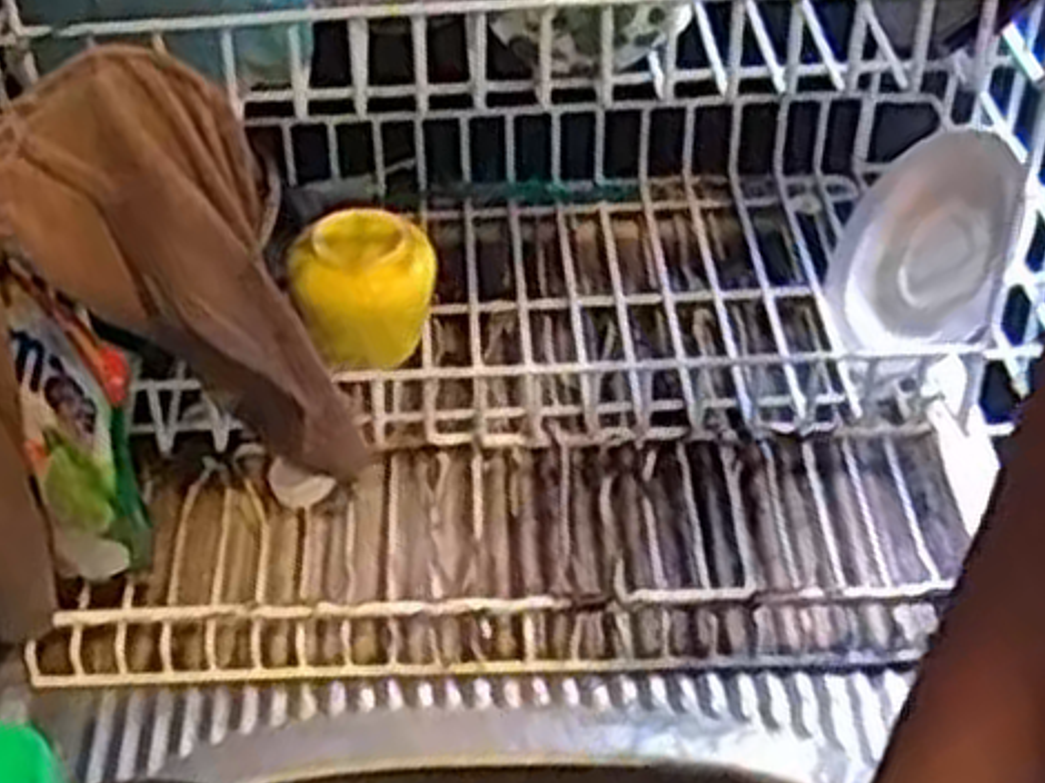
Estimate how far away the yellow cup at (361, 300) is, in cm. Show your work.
Edges: (362, 205), (362, 373)
Real span: about 8.6 cm
Span in pixels = 373 - 205 = 168 px
Focal length: about 1590 px
Depth = focal length * real span / span in pixels = 1590 * 8.6 / 168 = 81.4 cm
